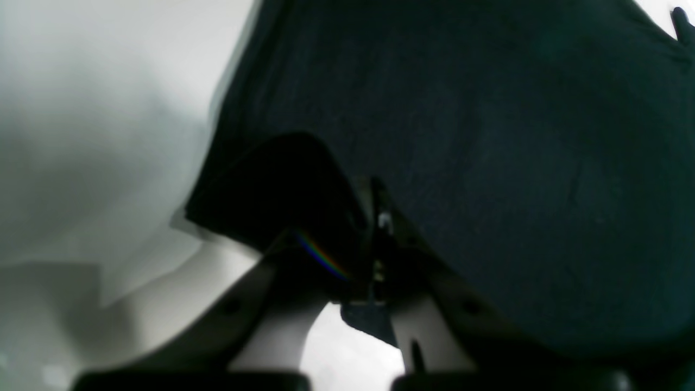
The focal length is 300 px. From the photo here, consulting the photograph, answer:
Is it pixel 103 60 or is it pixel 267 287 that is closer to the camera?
pixel 267 287

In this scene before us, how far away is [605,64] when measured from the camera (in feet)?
0.90

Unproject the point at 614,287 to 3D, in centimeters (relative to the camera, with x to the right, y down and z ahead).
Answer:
(21.4, 7.3, 23.9)

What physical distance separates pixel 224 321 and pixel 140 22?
0.539 feet

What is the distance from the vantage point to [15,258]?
129mm

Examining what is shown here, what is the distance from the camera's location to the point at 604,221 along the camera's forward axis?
248 millimetres

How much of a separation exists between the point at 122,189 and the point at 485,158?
227mm

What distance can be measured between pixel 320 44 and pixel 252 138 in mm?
77

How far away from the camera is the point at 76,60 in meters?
0.14

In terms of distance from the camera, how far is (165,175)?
150 millimetres

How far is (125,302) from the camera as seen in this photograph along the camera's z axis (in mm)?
142

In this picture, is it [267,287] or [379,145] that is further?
[379,145]

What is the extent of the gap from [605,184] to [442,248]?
0.17 meters

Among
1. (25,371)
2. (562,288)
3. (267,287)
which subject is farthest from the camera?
(562,288)

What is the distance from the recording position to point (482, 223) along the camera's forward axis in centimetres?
21.4

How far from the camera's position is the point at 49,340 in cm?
13.1

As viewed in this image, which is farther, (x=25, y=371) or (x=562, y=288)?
(x=562, y=288)

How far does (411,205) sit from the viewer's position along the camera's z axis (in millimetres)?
198

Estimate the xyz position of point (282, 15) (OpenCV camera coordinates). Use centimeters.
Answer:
(-4.2, -10.9, 17.5)

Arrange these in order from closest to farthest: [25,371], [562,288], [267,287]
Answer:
1. [267,287]
2. [25,371]
3. [562,288]

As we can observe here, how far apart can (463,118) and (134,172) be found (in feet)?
0.68

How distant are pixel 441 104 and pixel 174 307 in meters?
0.21

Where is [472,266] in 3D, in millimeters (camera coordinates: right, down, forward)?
(84, 48, 207)
